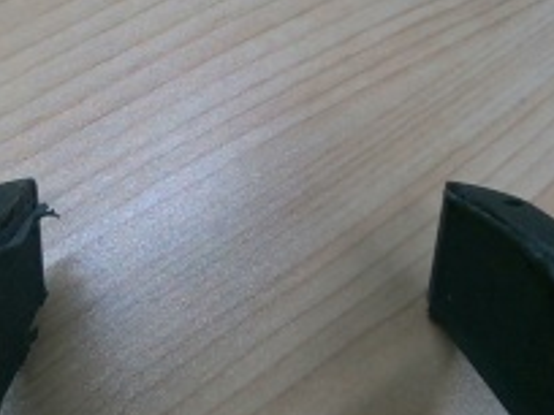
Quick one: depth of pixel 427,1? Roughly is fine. 148mm
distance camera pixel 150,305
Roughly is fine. 105mm
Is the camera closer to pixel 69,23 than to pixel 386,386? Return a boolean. false
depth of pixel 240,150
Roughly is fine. 122mm
